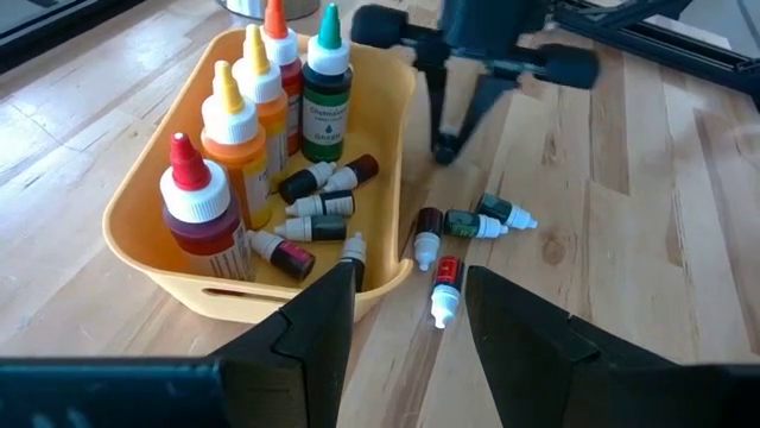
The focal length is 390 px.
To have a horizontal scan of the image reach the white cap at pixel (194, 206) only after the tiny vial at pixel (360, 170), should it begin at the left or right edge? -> right
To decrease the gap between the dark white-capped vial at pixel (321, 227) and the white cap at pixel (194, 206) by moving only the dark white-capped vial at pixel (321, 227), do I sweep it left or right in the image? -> left
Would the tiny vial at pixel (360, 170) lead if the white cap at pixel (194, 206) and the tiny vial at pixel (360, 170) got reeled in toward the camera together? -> no
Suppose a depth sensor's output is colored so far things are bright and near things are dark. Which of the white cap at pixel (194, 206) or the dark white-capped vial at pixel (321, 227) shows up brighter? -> the dark white-capped vial
